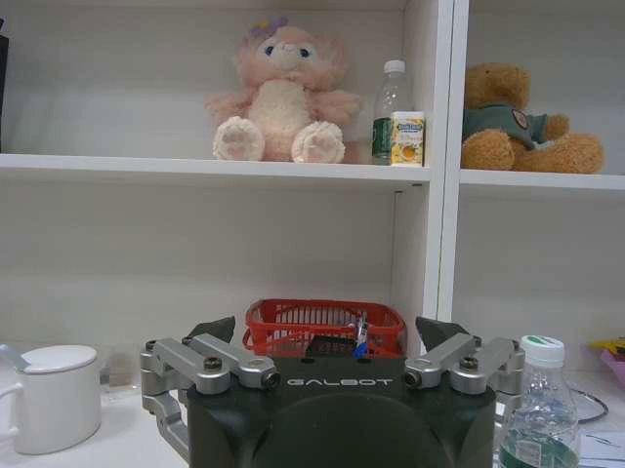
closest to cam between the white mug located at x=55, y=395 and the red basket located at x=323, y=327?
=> the white mug
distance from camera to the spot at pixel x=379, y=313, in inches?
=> 28.3 inches
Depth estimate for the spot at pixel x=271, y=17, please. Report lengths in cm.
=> 72.2 centimetres
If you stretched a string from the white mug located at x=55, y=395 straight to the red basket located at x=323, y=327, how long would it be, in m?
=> 0.337 metres
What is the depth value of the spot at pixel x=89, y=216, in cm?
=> 75.8 centimetres
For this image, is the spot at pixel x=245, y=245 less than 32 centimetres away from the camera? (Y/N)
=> N
